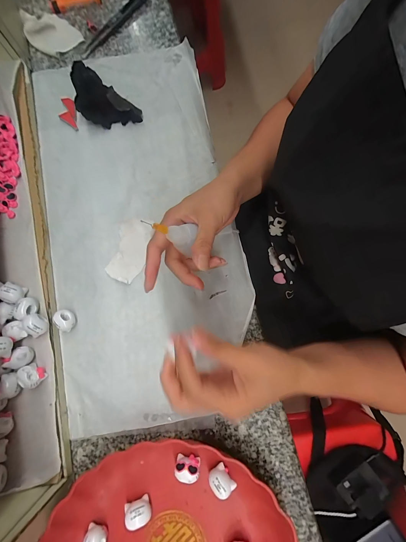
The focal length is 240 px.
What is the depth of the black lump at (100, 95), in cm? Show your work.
Endpoints: (72, 63), (142, 122)
True size ≈ 12.4 cm
Apparent size = sqrt((142 - 72)^2 + (122 - 63)^2) = 92 px
Depth = focal length * true size / apparent size = 240 * 12.4 / 92 = 32.3 cm
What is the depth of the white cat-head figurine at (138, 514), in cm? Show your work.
Endpoints: (147, 494), (127, 530)
True size ≈ 4.3 cm
Apparent size = sqrt((147 - 127)^2 + (530 - 494)^2) = 41 px
Depth = focal length * true size / apparent size = 240 * 4.3 / 41 = 25.2 cm
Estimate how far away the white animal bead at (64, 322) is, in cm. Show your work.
Endpoints: (52, 320), (76, 320)
True size ≈ 2.8 cm
Apparent size = 76 - 52 = 24 px
Depth = focal length * true size / apparent size = 240 * 2.8 / 24 = 28.0 cm
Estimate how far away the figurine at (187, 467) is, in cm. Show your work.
Endpoints: (191, 454), (190, 484)
True size ≈ 3.2 cm
Apparent size = sqrt((191 - 190)^2 + (484 - 454)^2) = 30 px
Depth = focal length * true size / apparent size = 240 * 3.2 / 30 = 25.6 cm
